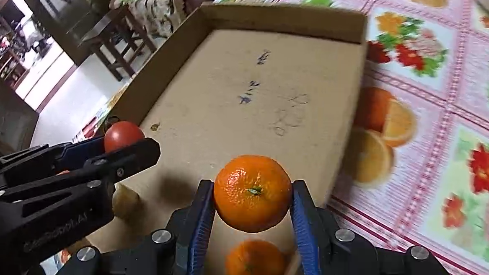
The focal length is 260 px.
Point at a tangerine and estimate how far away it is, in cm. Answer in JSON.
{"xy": [252, 197], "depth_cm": 10.4}
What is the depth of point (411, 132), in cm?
17.2
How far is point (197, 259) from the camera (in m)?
0.075
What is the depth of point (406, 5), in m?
0.249
